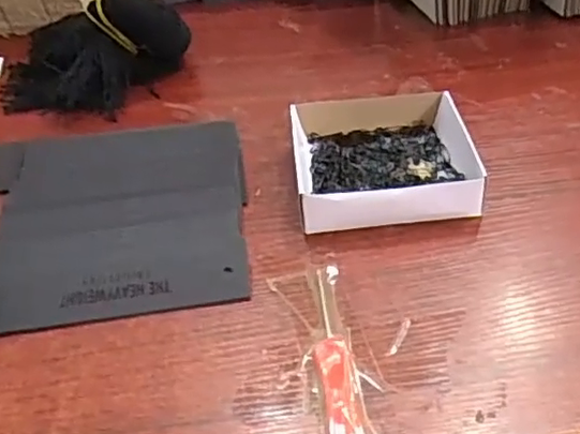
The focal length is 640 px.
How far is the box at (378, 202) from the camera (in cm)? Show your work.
Opposite edges: (295, 178), (481, 158)
Physical span ~ 11.5 cm
Apparent span = sqrt((481 - 295)**2 + (178 - 158)**2) = 187 px
Distance from the camera = focal length * physical span / apparent span = 640 * 11.5 / 187 = 39.4 cm
